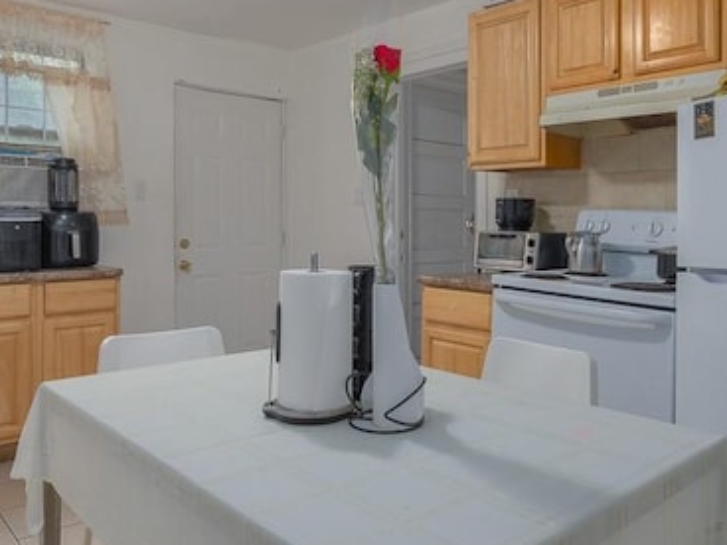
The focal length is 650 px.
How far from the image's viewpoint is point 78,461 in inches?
51.5

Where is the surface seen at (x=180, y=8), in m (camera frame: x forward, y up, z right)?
(3.78, 1.55, -1.06)

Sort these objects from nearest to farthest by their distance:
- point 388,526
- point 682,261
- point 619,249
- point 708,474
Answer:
point 388,526 < point 708,474 < point 682,261 < point 619,249

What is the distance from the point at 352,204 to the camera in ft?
14.1

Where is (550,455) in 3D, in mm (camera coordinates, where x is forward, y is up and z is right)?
(1029, -288, 299)

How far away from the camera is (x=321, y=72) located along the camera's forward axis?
4.45m

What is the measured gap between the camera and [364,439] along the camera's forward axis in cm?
112

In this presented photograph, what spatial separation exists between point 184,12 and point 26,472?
122 inches

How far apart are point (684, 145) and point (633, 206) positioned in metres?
0.96

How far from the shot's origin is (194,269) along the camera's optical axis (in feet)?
14.4

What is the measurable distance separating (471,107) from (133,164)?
2.19 m

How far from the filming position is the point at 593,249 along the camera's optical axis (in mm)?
2739

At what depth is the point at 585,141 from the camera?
2.99 m

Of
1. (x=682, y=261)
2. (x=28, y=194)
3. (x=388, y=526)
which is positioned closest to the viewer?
(x=388, y=526)

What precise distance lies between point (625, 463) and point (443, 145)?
3.43 m

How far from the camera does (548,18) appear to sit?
2738mm

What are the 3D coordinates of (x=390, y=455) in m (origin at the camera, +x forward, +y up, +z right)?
(1.05, -0.29, 0.05)

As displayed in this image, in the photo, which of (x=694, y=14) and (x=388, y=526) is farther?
(x=694, y=14)

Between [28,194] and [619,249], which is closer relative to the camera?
[619,249]

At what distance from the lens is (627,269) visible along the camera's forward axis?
2.73 metres

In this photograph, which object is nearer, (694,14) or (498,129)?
(694,14)

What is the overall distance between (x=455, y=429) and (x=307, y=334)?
314 mm

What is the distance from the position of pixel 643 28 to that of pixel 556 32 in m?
0.40
